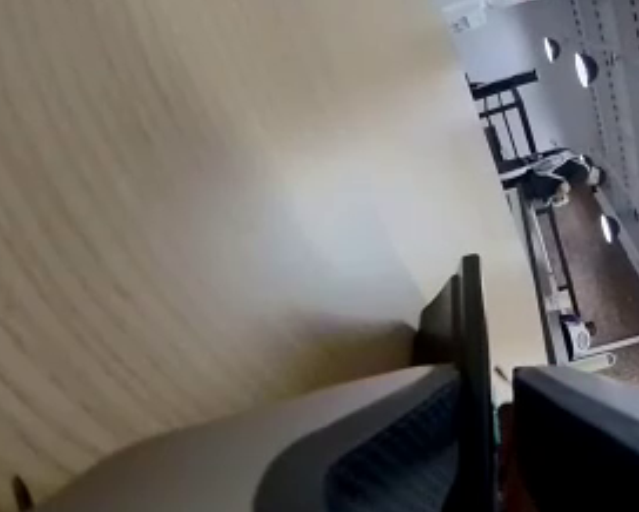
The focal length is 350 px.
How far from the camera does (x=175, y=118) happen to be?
9.4cm

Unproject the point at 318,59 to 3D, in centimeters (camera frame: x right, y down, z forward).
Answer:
(-0.6, -9.2, 16.0)

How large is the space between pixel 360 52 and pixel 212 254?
16.9 centimetres

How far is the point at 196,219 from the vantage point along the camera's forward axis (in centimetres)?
9.7

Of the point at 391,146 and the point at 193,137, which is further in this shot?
the point at 391,146

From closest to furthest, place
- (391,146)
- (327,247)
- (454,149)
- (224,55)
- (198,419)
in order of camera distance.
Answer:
(198,419)
(224,55)
(327,247)
(391,146)
(454,149)

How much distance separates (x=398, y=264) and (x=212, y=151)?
0.121 m

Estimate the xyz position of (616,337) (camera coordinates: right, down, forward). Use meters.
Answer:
(3.591, 1.246, 3.449)

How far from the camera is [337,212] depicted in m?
0.154

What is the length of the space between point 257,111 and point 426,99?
0.256 m

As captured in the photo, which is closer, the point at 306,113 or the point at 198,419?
the point at 198,419

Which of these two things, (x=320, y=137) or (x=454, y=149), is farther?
(x=454, y=149)

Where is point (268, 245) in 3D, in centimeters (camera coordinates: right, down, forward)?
(-1.6, -0.3, 11.8)

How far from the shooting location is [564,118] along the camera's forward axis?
3.644 metres

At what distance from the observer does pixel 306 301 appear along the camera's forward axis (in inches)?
5.01

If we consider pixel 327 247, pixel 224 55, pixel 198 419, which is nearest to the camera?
pixel 198 419

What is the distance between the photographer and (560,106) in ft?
11.941

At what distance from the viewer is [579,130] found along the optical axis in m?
3.587

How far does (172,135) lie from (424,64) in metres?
0.340

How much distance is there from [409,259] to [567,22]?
530.5 cm

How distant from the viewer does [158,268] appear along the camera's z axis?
3.40 inches

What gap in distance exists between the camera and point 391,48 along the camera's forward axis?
0.256 m

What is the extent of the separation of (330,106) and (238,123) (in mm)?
64
